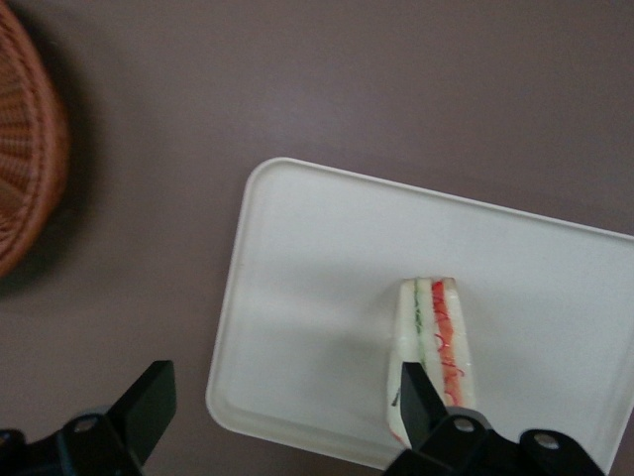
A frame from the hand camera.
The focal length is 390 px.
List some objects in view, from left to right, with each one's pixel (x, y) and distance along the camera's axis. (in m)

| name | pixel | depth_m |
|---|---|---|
| brown wicker basket | [34, 136] | 0.296 |
| white tray | [321, 256] | 0.350 |
| sandwich | [430, 327] | 0.311 |

